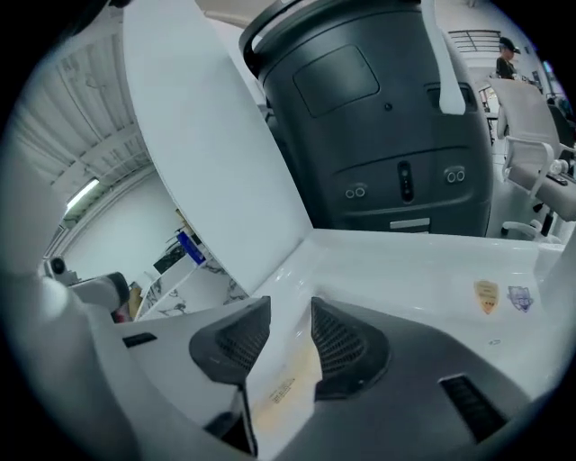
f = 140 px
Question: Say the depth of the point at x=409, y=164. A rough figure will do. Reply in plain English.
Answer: 20 cm.

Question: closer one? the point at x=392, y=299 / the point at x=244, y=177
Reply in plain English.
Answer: Closer: the point at x=392, y=299

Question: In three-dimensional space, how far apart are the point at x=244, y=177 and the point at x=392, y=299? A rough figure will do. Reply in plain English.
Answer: It comes to 31 cm.

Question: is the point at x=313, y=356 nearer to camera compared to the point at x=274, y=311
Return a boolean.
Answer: True

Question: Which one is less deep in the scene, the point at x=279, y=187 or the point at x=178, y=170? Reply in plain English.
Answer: Should be the point at x=178, y=170.

